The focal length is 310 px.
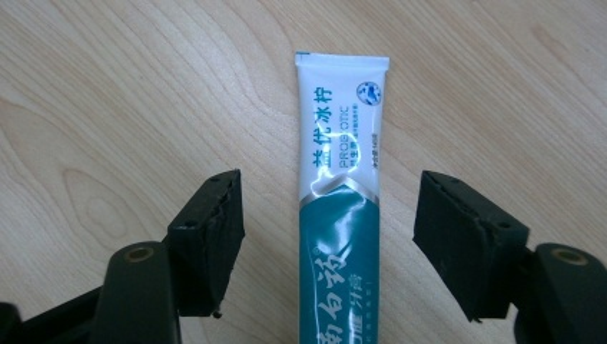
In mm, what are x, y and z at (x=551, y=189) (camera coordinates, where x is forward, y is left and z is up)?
(155, -125, -9)

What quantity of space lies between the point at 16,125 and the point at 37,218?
49 mm

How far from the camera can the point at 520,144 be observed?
0.517ft

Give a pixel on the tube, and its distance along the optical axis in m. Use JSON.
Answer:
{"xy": [341, 215], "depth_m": 0.132}

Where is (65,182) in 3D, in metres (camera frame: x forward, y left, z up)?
(0.152, 0.117, -0.005)

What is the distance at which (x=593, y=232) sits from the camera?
15.2 centimetres

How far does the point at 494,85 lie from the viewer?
16.2cm

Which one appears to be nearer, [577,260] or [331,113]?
[577,260]

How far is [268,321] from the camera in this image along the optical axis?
14.4 centimetres

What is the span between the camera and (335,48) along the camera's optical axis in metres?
0.16

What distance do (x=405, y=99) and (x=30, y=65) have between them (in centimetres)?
19.5

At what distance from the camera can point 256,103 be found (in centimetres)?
15.9

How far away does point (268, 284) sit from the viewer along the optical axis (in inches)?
5.78

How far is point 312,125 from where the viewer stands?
0.461 feet

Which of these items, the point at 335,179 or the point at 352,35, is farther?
the point at 352,35

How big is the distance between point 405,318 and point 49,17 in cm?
23.8

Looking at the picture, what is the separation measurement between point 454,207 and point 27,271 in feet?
0.61

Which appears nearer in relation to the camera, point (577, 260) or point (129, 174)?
point (577, 260)
